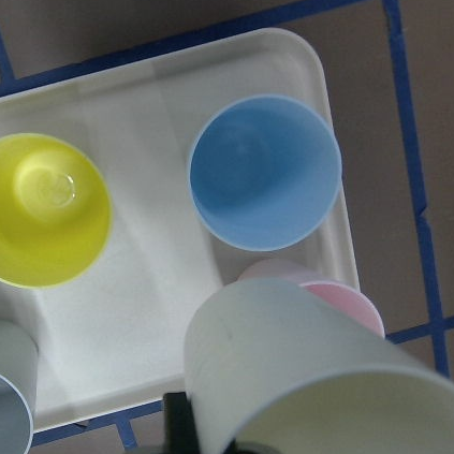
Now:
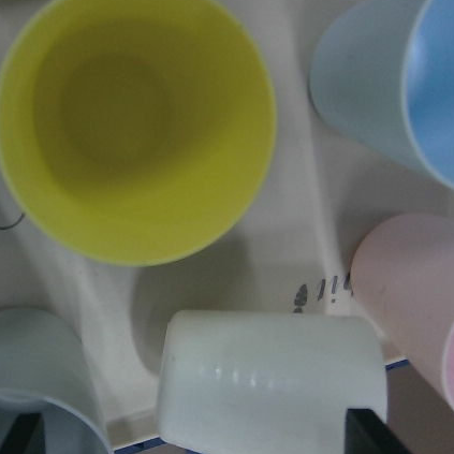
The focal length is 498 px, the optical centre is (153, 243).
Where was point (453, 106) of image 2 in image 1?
[275, 187]
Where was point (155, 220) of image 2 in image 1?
[60, 262]
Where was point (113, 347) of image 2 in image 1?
[60, 350]
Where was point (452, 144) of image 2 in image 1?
[267, 213]
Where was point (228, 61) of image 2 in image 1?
[91, 171]
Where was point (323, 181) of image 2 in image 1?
[204, 235]
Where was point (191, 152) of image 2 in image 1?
[93, 219]
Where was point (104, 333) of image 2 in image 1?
[53, 340]
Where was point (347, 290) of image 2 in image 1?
hidden
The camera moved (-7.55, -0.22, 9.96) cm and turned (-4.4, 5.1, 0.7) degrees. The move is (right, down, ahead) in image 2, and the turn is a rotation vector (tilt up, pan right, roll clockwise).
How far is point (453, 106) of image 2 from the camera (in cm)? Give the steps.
Same point in image 1: (275, 187)
Lens distortion: small
Without the rotation = (275, 187) rotated by (4.4, -5.1, -0.7) degrees = (229, 148)
Shift in x = 229 - 453 = -224 px
Pixels from centre = 229 - 153 = 76 px
Depth = (focal length × move right - pixels from centre × move ahead) / shift = (498 × (-7.55) - 76 × 9.96) / (-224) = (-3759.9 - 756.96) / (-224) = -4516.86 / (-224) = 20.2 cm
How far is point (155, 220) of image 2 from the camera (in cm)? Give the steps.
Same point in image 1: (60, 262)
Lens distortion: small
Without the rotation = (60, 262) rotated by (4.4, -5.1, -0.7) degrees = (13, 225)
Shift in x = 13 - 155 = -142 px
Pixels from centre = 13 - 153 = -140 px
Depth = (focal length × move right - pixels from centre × move ahead) / shift = (498 × (-7.55) - (-140) × 9.96) / (-142) = (-3759.9 - (-1394.4)) / (-142) = -2365.5 / (-142) = 16.7 cm
